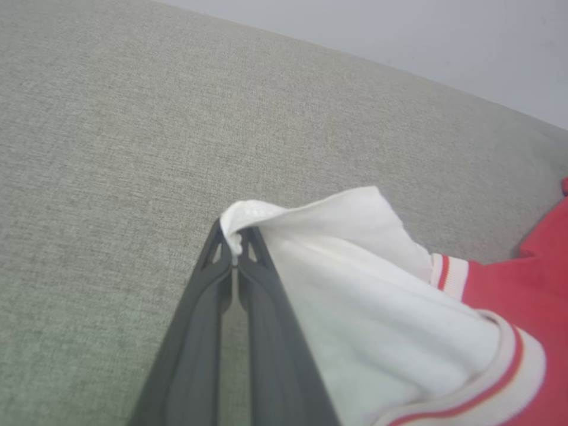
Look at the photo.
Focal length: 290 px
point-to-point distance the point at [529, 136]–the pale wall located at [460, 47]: 32 centimetres
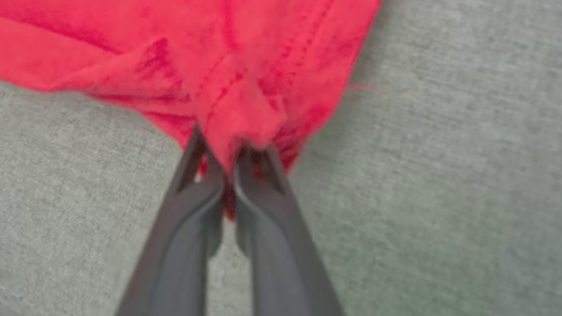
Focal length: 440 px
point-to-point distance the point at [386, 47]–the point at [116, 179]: 9 centimetres
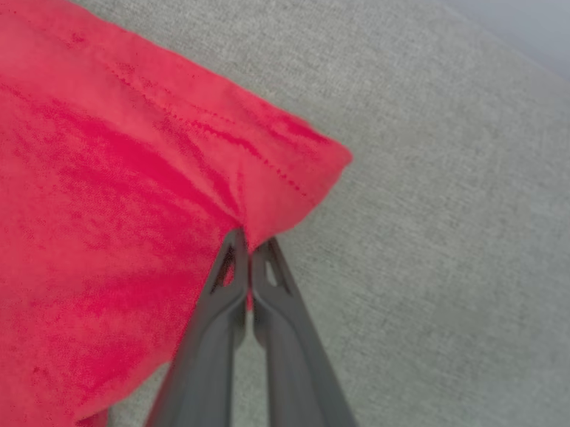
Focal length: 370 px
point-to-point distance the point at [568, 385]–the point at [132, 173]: 21 centimetres
